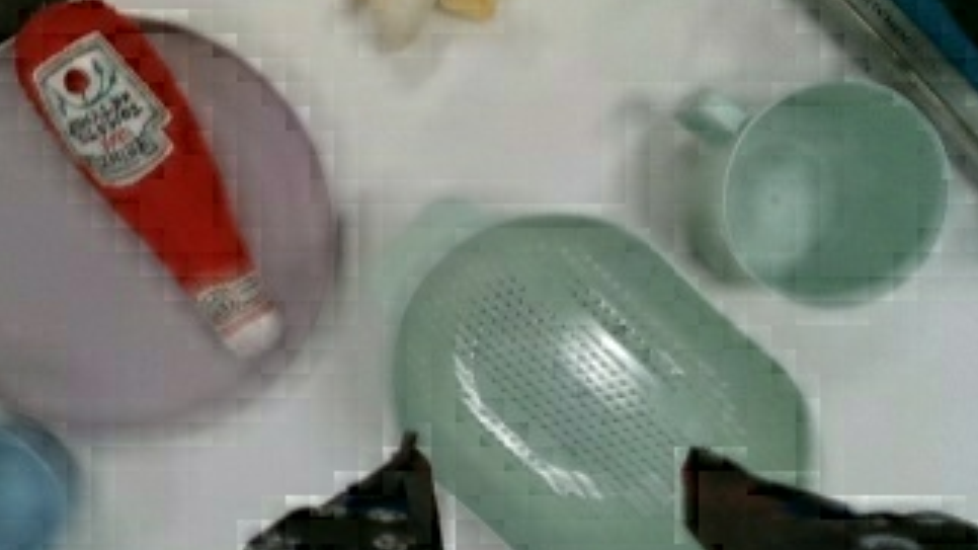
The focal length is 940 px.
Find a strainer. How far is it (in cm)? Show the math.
Position in the image: (593, 384)
Opposite edges: (491, 527), (701, 295)
Apparent span = √((701 − 491)² + (527 − 295)²) = 313 px
Physical span ≈ 18.7 cm
Distance from the camera = focal length × physical span ÷ apparent span = 940 × 18.7 ÷ 313 = 56.2 cm
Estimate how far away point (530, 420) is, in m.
0.56
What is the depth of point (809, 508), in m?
0.14
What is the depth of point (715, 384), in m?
0.56
